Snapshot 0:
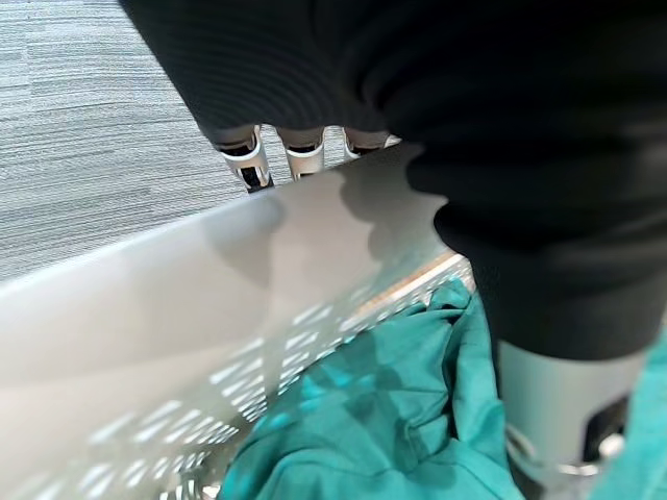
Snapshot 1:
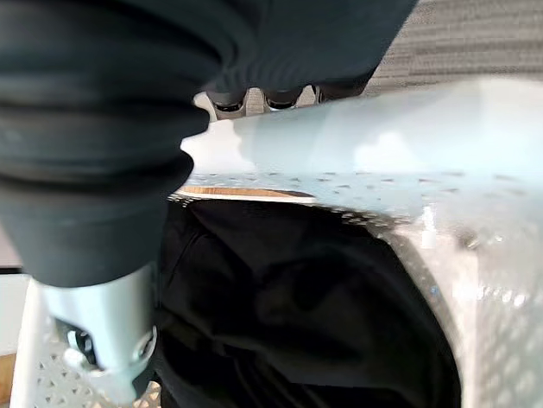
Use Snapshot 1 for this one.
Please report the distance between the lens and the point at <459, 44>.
~51.3 cm
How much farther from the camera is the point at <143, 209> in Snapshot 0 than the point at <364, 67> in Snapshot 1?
49.1 cm
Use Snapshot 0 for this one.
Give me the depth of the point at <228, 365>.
~7.9 cm
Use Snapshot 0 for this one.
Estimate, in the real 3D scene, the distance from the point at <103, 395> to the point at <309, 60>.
~7.7 cm
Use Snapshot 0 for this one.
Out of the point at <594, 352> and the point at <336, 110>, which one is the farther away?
the point at <336, 110>
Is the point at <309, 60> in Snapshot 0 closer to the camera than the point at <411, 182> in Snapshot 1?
yes
